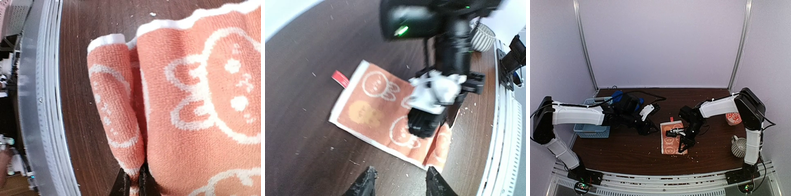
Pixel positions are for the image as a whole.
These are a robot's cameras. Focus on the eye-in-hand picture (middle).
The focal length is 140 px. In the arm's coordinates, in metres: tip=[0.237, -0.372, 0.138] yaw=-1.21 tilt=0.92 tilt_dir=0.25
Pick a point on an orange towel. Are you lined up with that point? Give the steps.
Orange towel: pixel (370, 109)
Spot straight below the gripper: (389, 170)
Offset right in the image ≈ -0.036 m
Offset up in the image ≈ 0.099 m
Image right, in the arm's axes = (cos(yaw), sin(yaw)) = (cos(-1.21), sin(-1.21)) = (0.353, -0.936)
Image up, in the arm's axes = (-sin(yaw), cos(yaw)) = (0.936, 0.353)
Move = offset right × image right + offset up × image up = -0.036 × (0.353, -0.936) + 0.099 × (0.936, 0.353) = (0.080, 0.069) m
Target = tip + move = (0.237, -0.372) + (0.080, 0.069) = (0.317, -0.303) m
Distance to move = √(0.080² + 0.069²) = 0.106 m
Lined up (within 0.02 m)? 0.106 ≥ 0.02, so no
